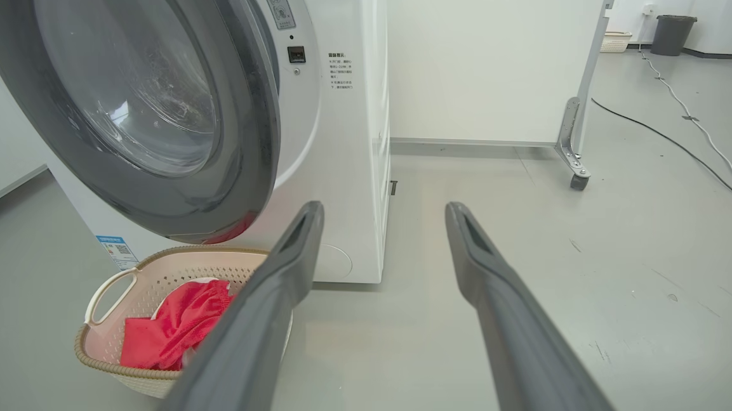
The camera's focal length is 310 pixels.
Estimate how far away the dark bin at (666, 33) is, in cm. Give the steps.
Actual size ≈ 24.2 cm
Edge pixels: (655, 31), (687, 38)
Size in the image = √((687 - 655)² + (38 - 31)²) = 33 px
Distance from the camera = focal length · actual size / size in the image = 310 · 24.2 / 33 = 227.3 cm
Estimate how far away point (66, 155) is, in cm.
46.4
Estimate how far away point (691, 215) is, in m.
0.790
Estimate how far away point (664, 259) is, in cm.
67.2
